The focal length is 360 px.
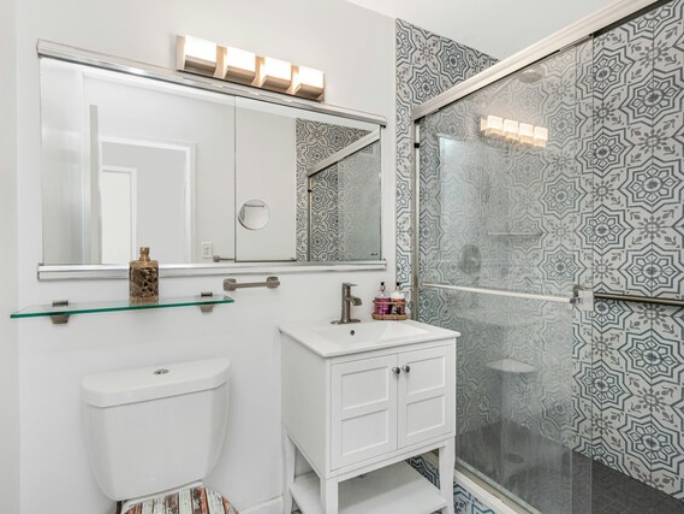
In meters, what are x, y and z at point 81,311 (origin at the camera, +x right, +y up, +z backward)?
(-0.79, -0.16, -1.07)

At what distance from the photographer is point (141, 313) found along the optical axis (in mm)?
1292

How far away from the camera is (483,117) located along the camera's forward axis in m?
1.52

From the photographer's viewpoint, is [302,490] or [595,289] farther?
[595,289]

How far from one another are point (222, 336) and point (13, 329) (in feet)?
2.09

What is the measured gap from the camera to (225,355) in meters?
1.43

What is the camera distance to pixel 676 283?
1641 mm

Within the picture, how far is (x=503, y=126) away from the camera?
1.43 metres

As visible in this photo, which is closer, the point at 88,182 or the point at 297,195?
the point at 88,182

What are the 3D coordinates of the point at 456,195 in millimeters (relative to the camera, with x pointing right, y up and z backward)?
(530, 286, -1672)

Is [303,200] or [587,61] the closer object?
[587,61]

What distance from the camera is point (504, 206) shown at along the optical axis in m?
1.43

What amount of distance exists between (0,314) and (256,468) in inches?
42.0

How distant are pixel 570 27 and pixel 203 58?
1281mm

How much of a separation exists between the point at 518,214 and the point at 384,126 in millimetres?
796

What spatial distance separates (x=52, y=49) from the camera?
1153 mm

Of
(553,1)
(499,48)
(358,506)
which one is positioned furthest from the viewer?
(499,48)

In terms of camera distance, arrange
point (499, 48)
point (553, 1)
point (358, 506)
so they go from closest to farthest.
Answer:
1. point (358, 506)
2. point (553, 1)
3. point (499, 48)

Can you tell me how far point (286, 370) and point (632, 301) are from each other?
170cm

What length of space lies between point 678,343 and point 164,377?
216 centimetres

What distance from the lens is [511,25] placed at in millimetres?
1885

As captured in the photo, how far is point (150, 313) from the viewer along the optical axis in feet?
4.30

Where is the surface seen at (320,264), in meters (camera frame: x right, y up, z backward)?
(-0.10, -0.03, -1.63)
